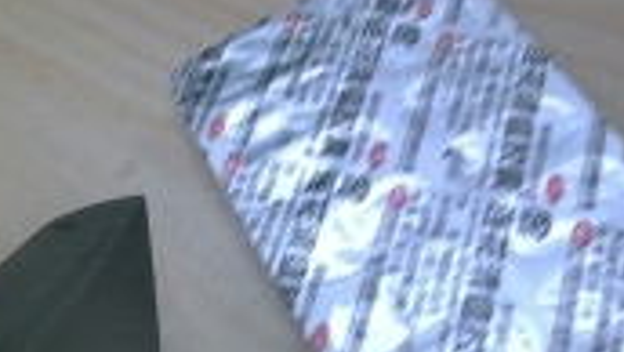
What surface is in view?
A light wood-look surface

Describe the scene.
A silvery foil pack covered in dark print and small red marks lies on a light wood-look surface. A dark, angular object, likely part of the gripper, pokes in at the lower left. The image is rather blurry.

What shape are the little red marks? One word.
Oval

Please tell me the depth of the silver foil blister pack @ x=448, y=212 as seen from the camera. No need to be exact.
Maybe 5 inches.

